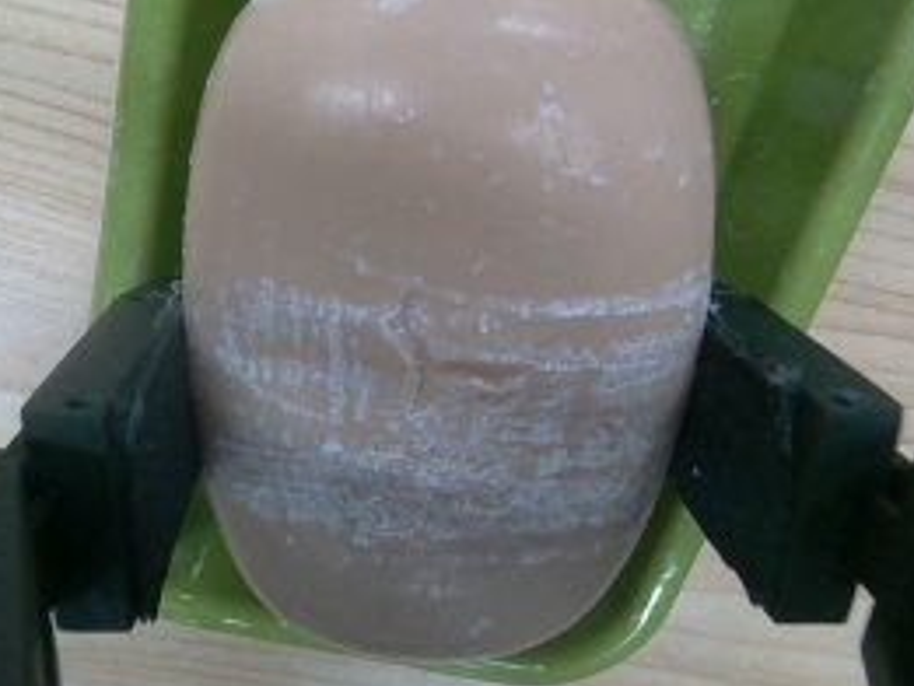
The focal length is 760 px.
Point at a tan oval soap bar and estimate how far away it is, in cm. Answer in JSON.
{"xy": [449, 218], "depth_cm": 6.7}
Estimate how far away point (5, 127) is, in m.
0.12
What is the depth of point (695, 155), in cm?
7.3
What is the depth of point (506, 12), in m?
0.07
